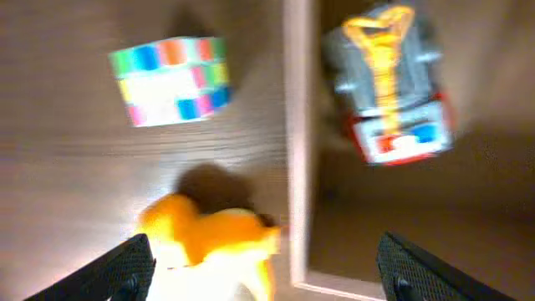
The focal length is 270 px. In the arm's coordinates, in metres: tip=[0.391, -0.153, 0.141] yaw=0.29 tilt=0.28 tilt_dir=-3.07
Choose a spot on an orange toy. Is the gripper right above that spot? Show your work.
Orange toy: at (209, 234)
Spot straight below the gripper: (293, 181)
Offset right in the picture ~ -0.083 m
Offset up in the picture ~ -0.099 m
Picture right, in the arm's axes = (cos(yaw), sin(yaw)) = (cos(0.29), sin(0.29)) = (0.958, 0.286)
Picture up, in the arm's axes = (-sin(yaw), cos(yaw)) = (-0.286, 0.958)
Move = offset right * picture right + offset up * picture up = -0.083 * (0.958, 0.286) + (-0.099) * (-0.286, 0.958) = (-0.051, -0.119) m
Target = tip + move = (0.391, -0.153) + (-0.051, -0.119) = (0.340, -0.272) m
Distance to move = sqrt((-0.051)**2 + (-0.119)**2) = 0.129 m
Lined up (within 0.02 m)? 0.129 >= 0.02, so no
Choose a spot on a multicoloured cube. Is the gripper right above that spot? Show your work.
Multicoloured cube: at (171, 79)
Spot straight below the gripper: (293, 181)
Offset right in the picture ~ -0.095 m
Offset up in the picture ~ 0.040 m
Picture right, in the arm's axes = (cos(yaw), sin(yaw)) = (cos(0.29), sin(0.29)) = (0.958, 0.286)
Picture up, in the arm's axes = (-sin(yaw), cos(yaw)) = (-0.286, 0.958)
Move = offset right * picture right + offset up * picture up = -0.095 * (0.958, 0.286) + 0.040 * (-0.286, 0.958) = (-0.102, 0.011) m
Target = tip + move = (0.391, -0.153) + (-0.102, 0.011) = (0.289, -0.142) m
Distance to move = sqrt((-0.102)**2 + 0.011**2) = 0.103 m
Lined up (within 0.02 m)? 0.103 >= 0.02, so no
